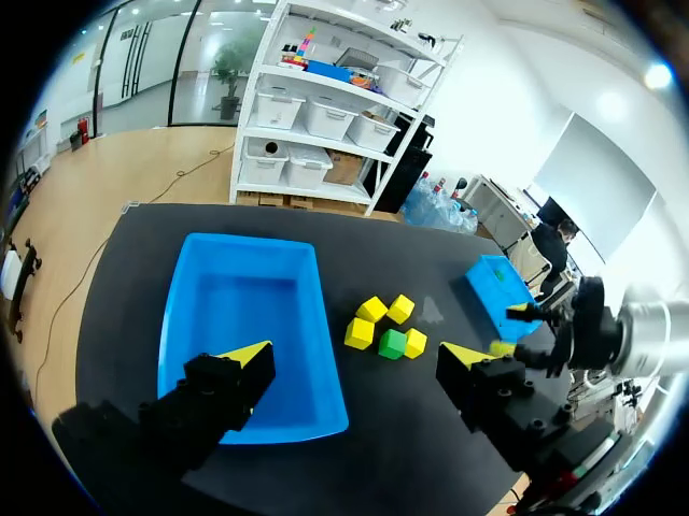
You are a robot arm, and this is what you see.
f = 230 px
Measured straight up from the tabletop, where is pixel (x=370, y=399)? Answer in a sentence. Its height is 0.0 cm.
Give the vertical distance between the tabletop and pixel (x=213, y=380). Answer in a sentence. It's 18.9 cm up.
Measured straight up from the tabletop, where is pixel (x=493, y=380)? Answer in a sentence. It's 22.7 cm up.
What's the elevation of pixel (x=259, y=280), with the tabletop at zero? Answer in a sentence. Its height is 0.0 cm.
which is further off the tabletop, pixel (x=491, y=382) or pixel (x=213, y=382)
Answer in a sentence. It's pixel (x=491, y=382).
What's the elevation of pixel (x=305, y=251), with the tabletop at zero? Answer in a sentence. Its height is 6.7 cm.
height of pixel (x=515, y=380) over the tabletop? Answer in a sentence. It's 23.1 cm up.
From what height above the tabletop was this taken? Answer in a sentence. The camera is at 27.4 cm.
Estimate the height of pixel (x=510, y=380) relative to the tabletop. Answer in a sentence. Its height is 23.0 cm.
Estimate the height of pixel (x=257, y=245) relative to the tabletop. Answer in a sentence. It's 6.7 cm up.
